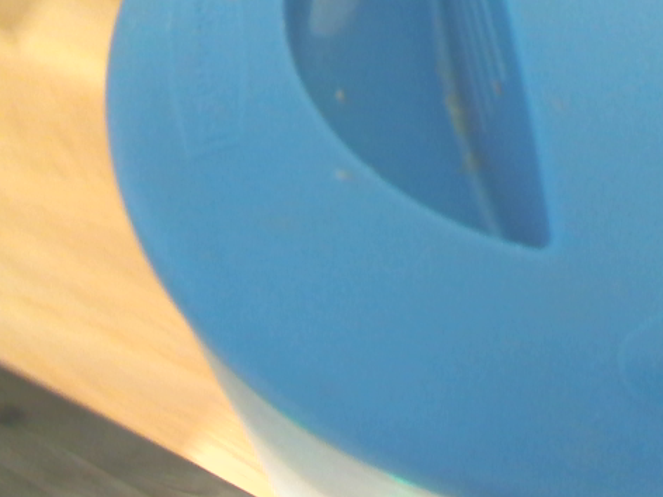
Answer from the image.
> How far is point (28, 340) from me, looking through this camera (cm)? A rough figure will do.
40
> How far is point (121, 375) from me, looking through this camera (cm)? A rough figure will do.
40
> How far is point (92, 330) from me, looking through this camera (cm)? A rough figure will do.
40
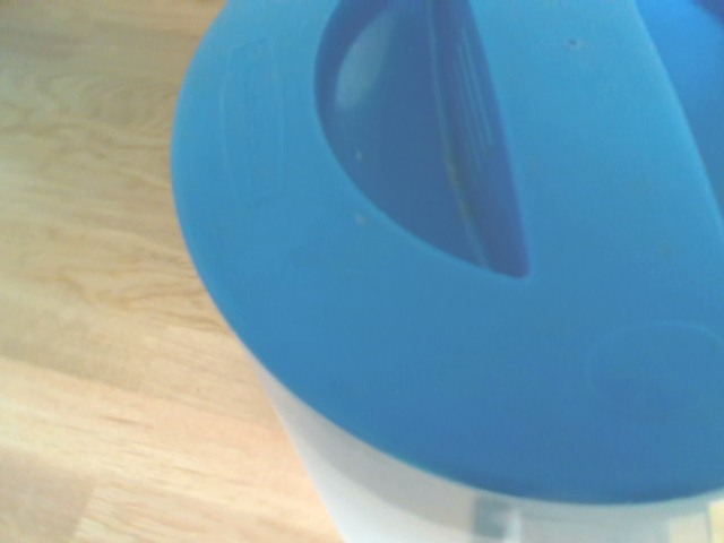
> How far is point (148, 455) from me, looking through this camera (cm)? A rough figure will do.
42
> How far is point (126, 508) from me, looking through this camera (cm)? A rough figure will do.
41
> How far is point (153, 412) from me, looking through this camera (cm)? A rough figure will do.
43
